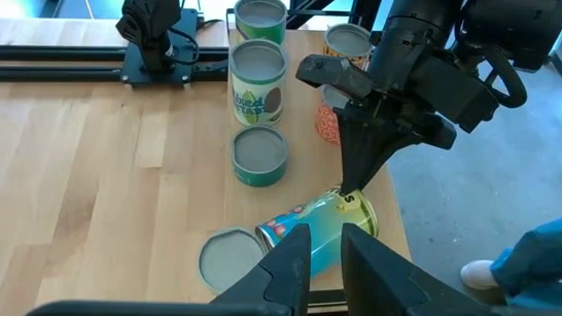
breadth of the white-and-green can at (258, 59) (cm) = 6
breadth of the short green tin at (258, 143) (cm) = 6
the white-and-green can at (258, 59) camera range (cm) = 37
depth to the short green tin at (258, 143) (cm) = 38
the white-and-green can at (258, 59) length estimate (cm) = 10
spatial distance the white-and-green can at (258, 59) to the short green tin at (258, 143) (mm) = 94
